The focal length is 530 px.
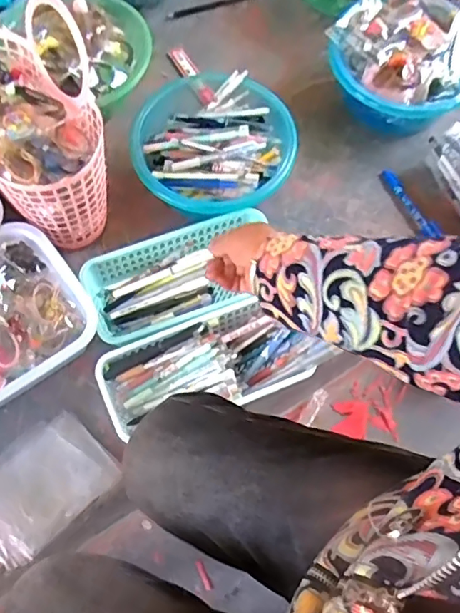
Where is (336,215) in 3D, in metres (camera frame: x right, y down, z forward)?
(0.151, -0.118, 0.817)

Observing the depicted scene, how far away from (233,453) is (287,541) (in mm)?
84

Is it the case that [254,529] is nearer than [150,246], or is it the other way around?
[254,529]

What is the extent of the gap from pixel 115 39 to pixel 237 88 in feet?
0.73

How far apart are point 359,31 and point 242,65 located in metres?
0.19

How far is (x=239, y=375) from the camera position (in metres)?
0.70

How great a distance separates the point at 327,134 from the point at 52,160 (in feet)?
1.40

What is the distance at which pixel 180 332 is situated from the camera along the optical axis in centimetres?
67.3

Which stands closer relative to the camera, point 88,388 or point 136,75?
point 88,388

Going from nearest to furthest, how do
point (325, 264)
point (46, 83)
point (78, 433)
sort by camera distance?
1. point (325, 264)
2. point (78, 433)
3. point (46, 83)

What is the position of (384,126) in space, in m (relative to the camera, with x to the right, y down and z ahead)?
(0.232, -0.257, 0.902)

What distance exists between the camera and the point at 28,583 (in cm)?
35.9

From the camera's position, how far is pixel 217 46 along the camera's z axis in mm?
1027

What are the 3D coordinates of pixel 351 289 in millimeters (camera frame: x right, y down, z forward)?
(98, -8, 448)

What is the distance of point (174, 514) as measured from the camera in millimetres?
422

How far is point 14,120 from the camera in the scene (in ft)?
2.38

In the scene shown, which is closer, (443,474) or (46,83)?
(443,474)

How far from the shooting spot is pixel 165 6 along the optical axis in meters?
1.04

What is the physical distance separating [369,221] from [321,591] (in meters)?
0.60

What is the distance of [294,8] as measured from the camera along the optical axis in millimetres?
1066

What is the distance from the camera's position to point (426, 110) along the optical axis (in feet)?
2.84

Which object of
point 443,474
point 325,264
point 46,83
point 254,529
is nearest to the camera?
point 443,474

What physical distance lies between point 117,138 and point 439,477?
2.513ft
